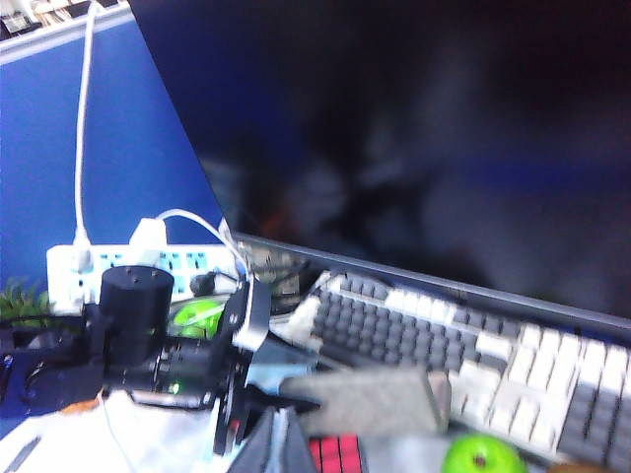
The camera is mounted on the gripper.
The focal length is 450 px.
Lateral shift needed to align the end effector with the case located at (370, 402)? Roughly is fine. Right 0.05m
How far away does the case located at (370, 402) sit from the point where this was shot? Roughly is fine. Approximately 0.43m
